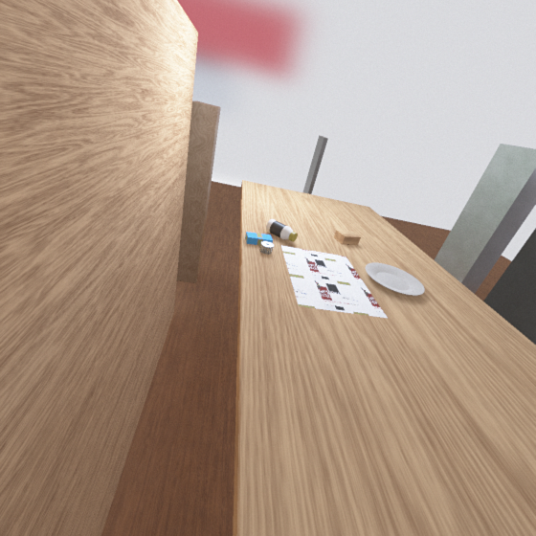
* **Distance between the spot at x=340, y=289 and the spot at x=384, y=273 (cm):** 22
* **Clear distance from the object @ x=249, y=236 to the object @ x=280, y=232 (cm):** 4
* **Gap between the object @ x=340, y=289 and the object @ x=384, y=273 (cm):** 2
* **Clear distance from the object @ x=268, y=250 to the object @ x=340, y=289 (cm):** 3
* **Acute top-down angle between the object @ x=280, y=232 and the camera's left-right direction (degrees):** 38
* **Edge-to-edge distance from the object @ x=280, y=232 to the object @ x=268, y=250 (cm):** 9
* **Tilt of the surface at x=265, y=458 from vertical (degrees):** 90
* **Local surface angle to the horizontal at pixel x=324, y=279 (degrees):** 0
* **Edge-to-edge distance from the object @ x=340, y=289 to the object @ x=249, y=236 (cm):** 3
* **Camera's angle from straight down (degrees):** 62
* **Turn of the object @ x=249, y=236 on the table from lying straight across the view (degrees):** 11
